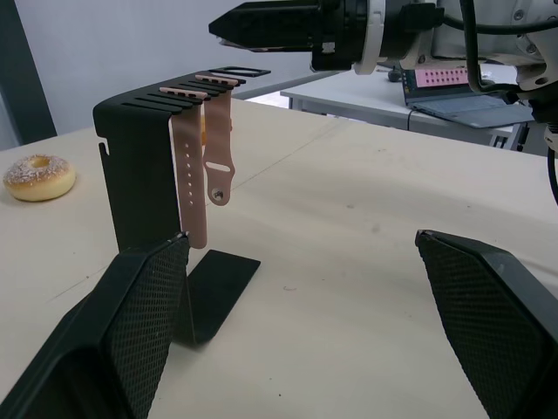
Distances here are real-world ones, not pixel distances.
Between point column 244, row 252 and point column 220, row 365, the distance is 125 mm.
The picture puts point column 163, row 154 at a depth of 164 mm.
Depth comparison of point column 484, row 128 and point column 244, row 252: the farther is point column 484, row 128.
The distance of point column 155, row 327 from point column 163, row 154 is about 107 mm.
